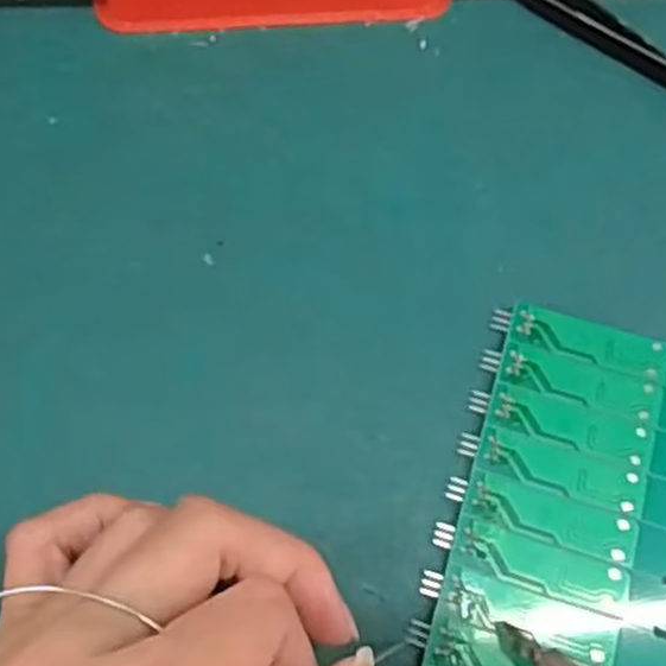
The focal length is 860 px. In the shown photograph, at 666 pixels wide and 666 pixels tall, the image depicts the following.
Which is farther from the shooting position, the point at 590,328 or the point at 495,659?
the point at 590,328

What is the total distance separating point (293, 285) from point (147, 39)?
106 millimetres

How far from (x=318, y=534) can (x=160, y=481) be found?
0.159 ft

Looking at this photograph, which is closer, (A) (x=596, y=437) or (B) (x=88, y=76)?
(A) (x=596, y=437)

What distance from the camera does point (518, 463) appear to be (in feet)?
0.847

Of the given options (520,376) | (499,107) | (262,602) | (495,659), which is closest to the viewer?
(262,602)

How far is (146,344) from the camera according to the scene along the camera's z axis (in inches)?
10.29

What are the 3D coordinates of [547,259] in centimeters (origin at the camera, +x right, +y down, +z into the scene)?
(7.0, -2.4, 28.7)

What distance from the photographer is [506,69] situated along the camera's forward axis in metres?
0.308

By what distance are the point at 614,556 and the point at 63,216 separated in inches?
7.64

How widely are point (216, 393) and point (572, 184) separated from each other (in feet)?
0.461

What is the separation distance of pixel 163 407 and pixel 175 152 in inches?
3.45

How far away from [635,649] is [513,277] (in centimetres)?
11.4

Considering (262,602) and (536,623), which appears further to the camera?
(536,623)

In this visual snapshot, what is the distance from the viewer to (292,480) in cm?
25.6

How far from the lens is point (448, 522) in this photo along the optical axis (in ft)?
0.837

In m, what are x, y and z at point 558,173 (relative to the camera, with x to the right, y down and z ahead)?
(0.077, -0.055, 0.297)

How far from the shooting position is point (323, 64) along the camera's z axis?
30.3 centimetres

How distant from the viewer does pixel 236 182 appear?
0.284 meters

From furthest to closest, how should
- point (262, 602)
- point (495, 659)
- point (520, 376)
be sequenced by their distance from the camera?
point (520, 376) > point (495, 659) > point (262, 602)

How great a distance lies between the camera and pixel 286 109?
0.295 metres

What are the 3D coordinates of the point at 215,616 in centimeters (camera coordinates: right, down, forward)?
(-2.5, 6.0, 18.3)

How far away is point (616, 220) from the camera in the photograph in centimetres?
29.4
